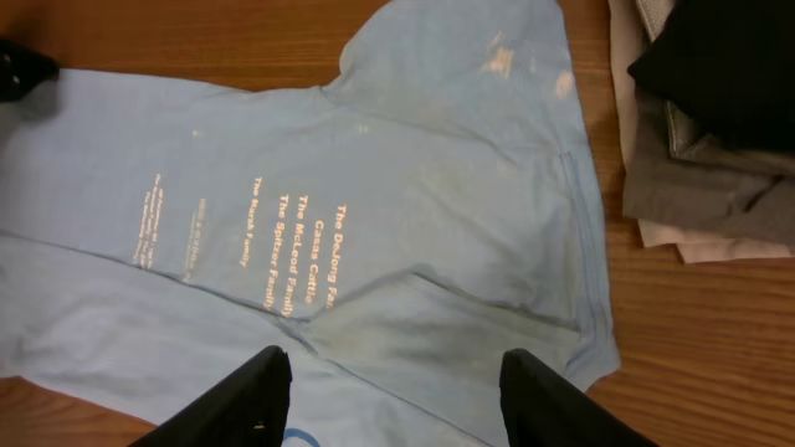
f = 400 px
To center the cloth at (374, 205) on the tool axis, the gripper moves 0.7 inches to the left and 2.5 inches down.
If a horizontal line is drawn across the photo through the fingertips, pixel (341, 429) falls below it.
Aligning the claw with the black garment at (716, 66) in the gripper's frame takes 5.7 inches to the right and 2.4 inches up.
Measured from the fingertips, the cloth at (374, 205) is 10.5 inches away.
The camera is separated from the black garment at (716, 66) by 7.1 inches.
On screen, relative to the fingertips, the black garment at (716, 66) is higher.
